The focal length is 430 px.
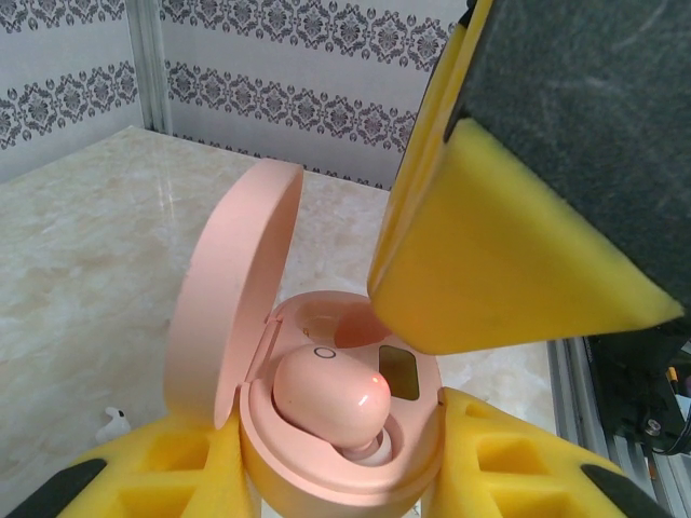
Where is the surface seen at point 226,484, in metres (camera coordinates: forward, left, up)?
(0.059, 0.016, -0.031)

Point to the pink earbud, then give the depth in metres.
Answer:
(324,394), 0.070 metres

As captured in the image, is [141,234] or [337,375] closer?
[337,375]

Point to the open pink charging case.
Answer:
[232,324]

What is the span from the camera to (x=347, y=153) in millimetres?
745

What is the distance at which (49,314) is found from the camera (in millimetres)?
392

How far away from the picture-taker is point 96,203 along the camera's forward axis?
21.60 inches

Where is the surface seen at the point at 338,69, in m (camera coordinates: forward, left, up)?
(0.672, 0.000, 0.306)

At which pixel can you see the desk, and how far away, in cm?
(86,239), 48.8 cm

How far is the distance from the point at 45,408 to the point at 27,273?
0.179 m

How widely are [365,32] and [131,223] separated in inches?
17.03

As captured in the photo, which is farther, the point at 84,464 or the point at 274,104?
the point at 274,104

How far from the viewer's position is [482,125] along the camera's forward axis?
4.9cm

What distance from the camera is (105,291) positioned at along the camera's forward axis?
1.393ft

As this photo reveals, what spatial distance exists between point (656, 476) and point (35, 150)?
32.07 inches

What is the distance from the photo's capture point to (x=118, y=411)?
0.309 metres

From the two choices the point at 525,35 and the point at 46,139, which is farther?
the point at 46,139

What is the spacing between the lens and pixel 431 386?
0.284 ft

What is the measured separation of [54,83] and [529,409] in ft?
2.422

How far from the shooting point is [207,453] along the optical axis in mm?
69
